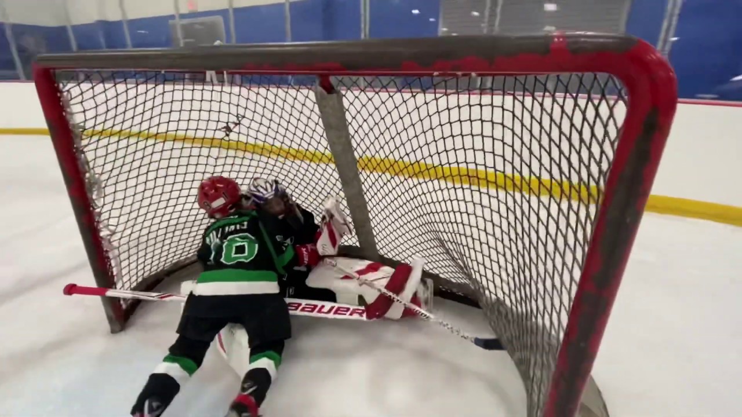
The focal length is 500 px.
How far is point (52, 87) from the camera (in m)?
1.662
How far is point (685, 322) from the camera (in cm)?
201.3
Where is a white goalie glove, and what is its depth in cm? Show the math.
Position in the image: (331, 229)
Edges: (328, 255), (336, 198)
Apparent size = sqrt((336 - 328)**2 + (255 - 198)**2) = 58 px
Physical size ~ 22.8 cm
Depth = focal length * physical size / apparent size = 500 * 22.8 / 58 = 196.6 cm
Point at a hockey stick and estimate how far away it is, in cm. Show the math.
Position in the image: (292, 303)
Edges: (63, 290), (363, 313)
Apparent size = sqrt((363 - 63)**2 + (313 - 290)**2) = 301 px
Physical size ~ 114.3 cm
Depth = focal length * physical size / apparent size = 500 * 114.3 / 301 = 189.9 cm
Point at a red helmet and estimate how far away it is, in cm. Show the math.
Position in the image: (219, 196)
Edges: (198, 202), (240, 189)
Apparent size = sqrt((240 - 198)**2 + (202 - 189)**2) = 44 px
Physical size ~ 16.7 cm
Depth = focal length * physical size / apparent size = 500 * 16.7 / 44 = 189.8 cm
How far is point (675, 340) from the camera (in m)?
1.919
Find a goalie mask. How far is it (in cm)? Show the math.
Position in the image: (275, 200)
Edges: (251, 181), (302, 222)
Apparent size = sqrt((302 - 251)**2 + (222 - 181)**2) = 65 px
Physical size ~ 26.1 cm
Depth = focal length * physical size / apparent size = 500 * 26.1 / 65 = 200.8 cm
